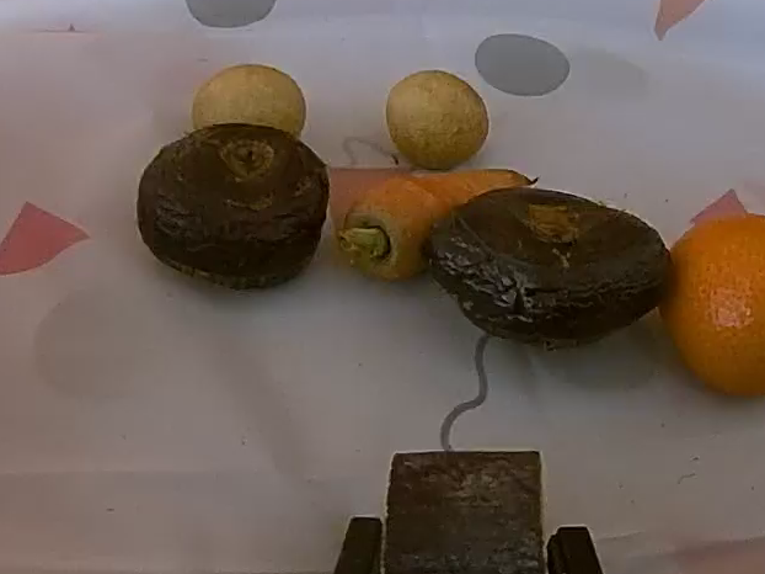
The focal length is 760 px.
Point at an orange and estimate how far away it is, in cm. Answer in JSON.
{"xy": [752, 303], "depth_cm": 14.3}
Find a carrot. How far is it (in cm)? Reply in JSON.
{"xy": [383, 230], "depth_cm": 15.7}
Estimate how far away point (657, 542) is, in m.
0.132
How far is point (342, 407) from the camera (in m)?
0.140
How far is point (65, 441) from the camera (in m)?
0.124
